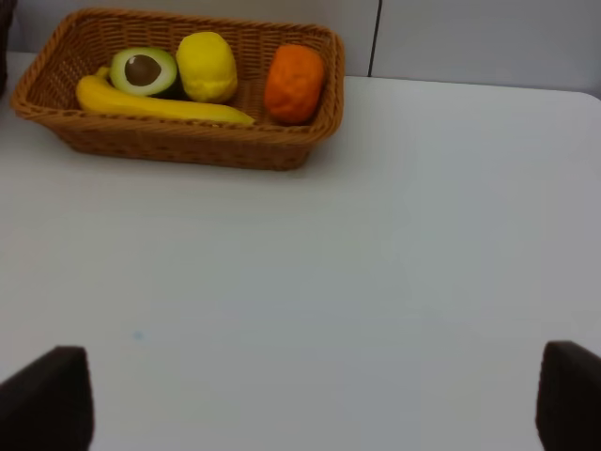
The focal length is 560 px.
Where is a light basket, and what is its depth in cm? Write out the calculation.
Pixel: (179, 147)
Edges: (21, 76), (342, 101)
Size in the image = √((342 − 21)² + (101 − 76)²) = 322 px
Real size ≈ 29.5 cm
Depth = focal length × real size ÷ size in the image = 560 × 29.5 ÷ 322 = 51.3 cm
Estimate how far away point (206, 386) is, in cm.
40.1
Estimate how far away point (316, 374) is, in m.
0.411
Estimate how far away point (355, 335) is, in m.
0.434
